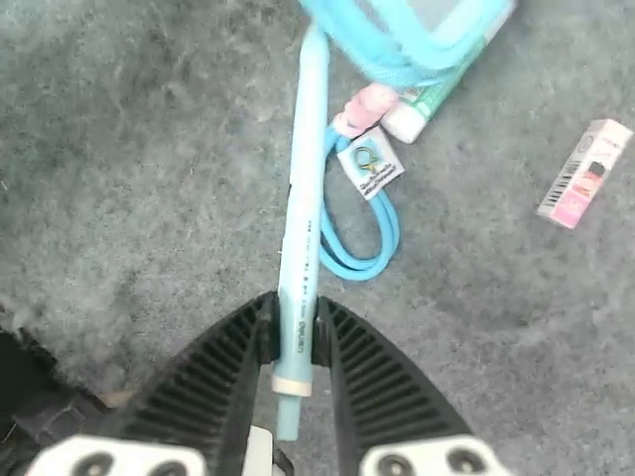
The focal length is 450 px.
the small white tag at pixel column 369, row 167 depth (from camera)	23.1 cm
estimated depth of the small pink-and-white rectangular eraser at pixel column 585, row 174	23.7 cm
